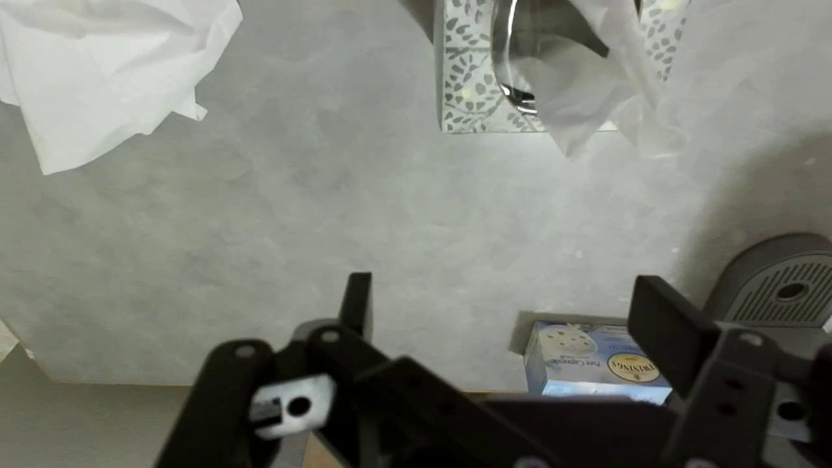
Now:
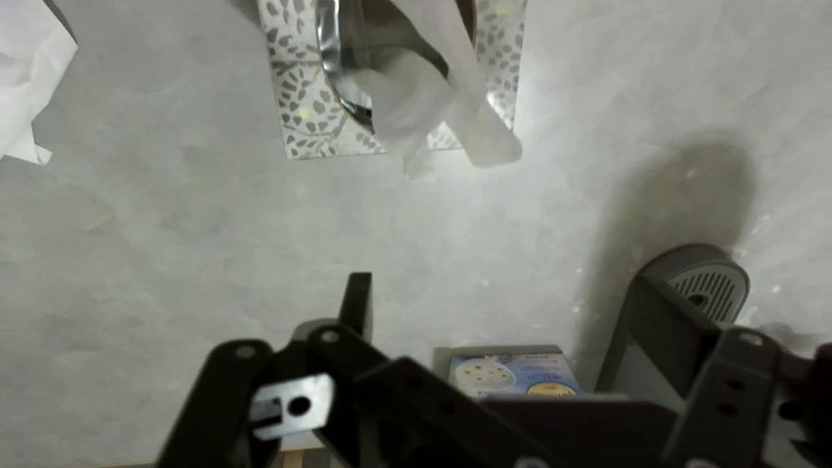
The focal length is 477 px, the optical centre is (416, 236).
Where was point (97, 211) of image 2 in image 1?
[238, 164]
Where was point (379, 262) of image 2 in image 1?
[480, 228]
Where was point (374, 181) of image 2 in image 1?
[486, 151]
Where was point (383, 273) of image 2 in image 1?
[481, 238]
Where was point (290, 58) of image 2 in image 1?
[463, 45]
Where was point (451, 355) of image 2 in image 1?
[534, 320]
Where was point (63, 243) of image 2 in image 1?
[206, 190]
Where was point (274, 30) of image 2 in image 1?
[454, 19]
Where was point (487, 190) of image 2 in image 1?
[594, 166]
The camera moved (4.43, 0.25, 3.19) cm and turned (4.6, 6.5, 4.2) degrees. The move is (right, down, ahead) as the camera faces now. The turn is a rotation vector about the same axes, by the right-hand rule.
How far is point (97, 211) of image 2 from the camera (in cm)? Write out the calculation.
Match in image 1: (238, 164)
Lens distortion: small
Corrected for the turn = (238, 164) rotated by (-4.6, -6.5, -4.2) degrees = (171, 216)
Shift in x = 171 − 97 = 74 px
Pixels from centre = 171 − 416 = -245 px
Depth = (focal length × move right − pixels from centre × move ahead) / shift = (477 × 4.43 − (-245) × 3.19) / 74 = (2113.11 − (-781.55)) / 74 = 2894.66 / 74 = 39.1 cm
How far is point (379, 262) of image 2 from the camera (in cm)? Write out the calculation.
Match in image 1: (480, 228)
Lens distortion: small
Corrected for the turn = (480, 228) rotated by (-4.6, -6.5, -4.2) degrees = (426, 264)
Shift in x = 426 − 379 = 47 px
Pixels from centre = 426 − 416 = 10 px
Depth = (focal length × move right − pixels from centre × move ahead) / shift = (477 × 4.43 − 10 × 3.19) / 47 = (2113.11 − 31.9) / 47 = 2081.21 / 47 = 44.3 cm
